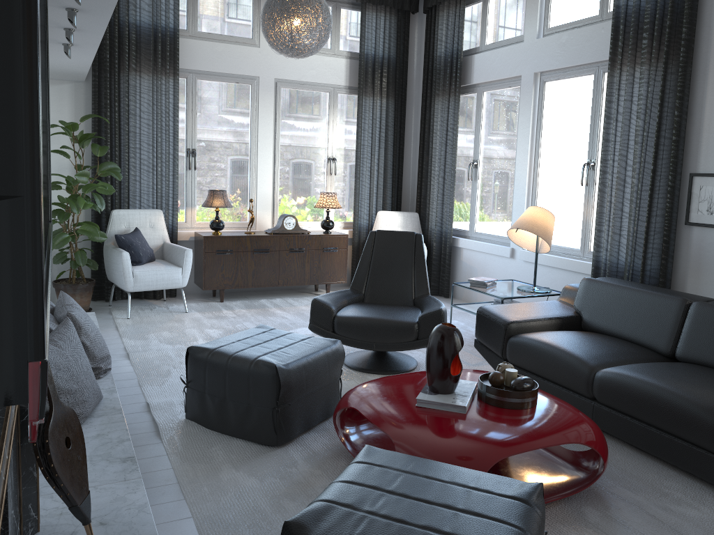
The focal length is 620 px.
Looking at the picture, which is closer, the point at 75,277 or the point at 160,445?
the point at 160,445

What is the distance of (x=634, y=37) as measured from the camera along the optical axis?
4.10 meters

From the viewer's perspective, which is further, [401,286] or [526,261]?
[526,261]

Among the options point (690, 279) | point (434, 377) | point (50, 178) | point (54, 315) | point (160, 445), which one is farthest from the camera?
point (690, 279)

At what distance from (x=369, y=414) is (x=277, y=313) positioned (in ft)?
9.41

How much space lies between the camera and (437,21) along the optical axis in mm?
6188

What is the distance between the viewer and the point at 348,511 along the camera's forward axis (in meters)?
1.53

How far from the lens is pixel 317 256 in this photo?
5.88 meters

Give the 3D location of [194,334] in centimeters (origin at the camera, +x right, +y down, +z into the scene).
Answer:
(-117, 66, 445)

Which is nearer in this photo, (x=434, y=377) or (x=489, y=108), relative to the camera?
(x=434, y=377)

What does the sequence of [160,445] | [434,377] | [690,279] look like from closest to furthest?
[434,377]
[160,445]
[690,279]

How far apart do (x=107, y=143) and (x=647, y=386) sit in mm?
4501

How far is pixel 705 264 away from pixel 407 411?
2455 mm

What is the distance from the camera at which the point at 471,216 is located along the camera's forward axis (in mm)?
5959

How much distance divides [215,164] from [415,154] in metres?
2.19

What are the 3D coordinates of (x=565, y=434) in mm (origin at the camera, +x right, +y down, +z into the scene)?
(769, 709, 2284)

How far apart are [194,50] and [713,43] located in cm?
414

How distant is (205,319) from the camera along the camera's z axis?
489 centimetres

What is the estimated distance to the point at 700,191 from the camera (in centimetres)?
380

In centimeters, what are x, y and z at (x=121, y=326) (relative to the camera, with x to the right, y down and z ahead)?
(-175, 62, 460)

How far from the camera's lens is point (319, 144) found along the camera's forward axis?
630cm

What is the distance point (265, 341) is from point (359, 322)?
783 mm

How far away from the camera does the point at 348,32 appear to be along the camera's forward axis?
6.29m
